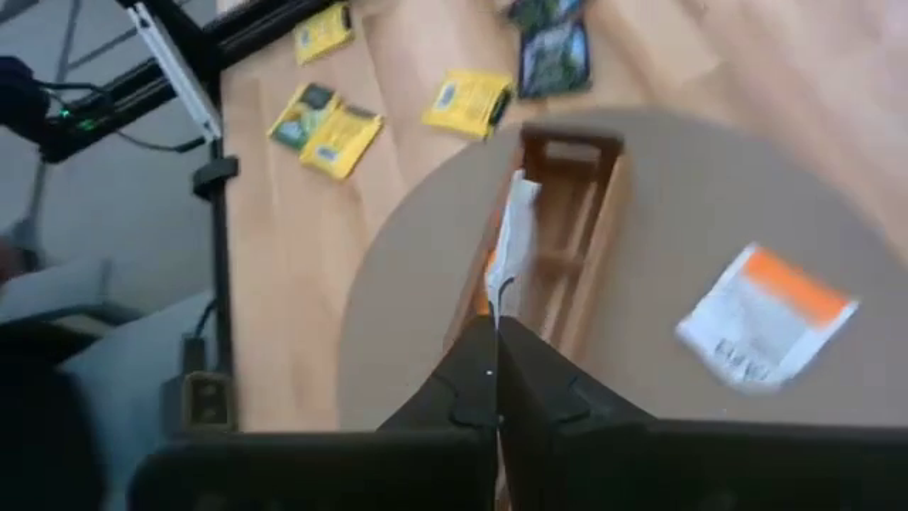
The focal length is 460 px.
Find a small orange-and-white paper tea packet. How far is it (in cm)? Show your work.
Location: (768, 317)
Edge pixels: (716, 374), (804, 274)
Size in the image = √((804 - 716)² + (374 - 274)²) = 133 px
True size ≈ 8.2 cm
Distance from the camera = focal length · true size / size in the image = 460 · 8.2 / 133 = 28.4 cm
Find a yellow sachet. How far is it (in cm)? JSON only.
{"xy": [474, 97], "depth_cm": 41.9}
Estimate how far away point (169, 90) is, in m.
0.582
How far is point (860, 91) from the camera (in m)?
0.314
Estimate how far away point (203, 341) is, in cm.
39.8
